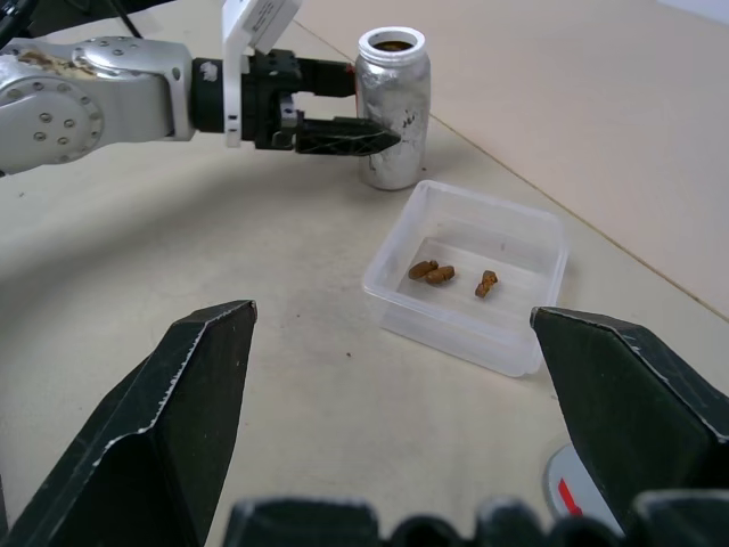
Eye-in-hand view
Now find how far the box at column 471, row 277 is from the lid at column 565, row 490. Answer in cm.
About 13.8 centimeters

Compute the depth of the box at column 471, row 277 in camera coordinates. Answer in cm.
About 30.7 centimeters

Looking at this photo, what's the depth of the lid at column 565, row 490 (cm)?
About 22.0 centimeters

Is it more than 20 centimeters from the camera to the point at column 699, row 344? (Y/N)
Y

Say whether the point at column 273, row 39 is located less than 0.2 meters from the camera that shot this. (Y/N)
N

